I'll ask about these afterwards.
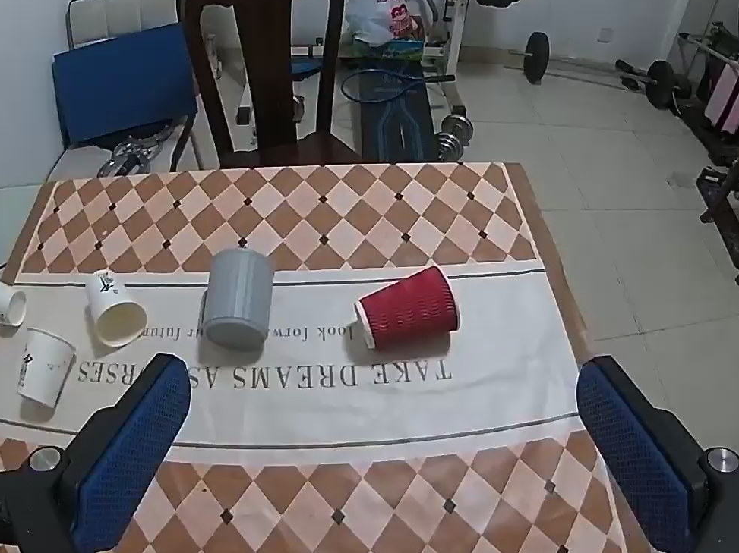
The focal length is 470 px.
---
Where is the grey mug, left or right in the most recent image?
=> left
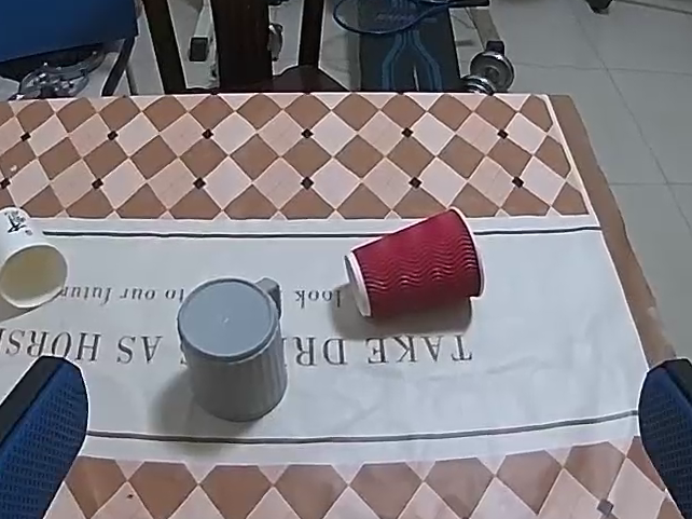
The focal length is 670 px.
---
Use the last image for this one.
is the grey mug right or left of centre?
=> left
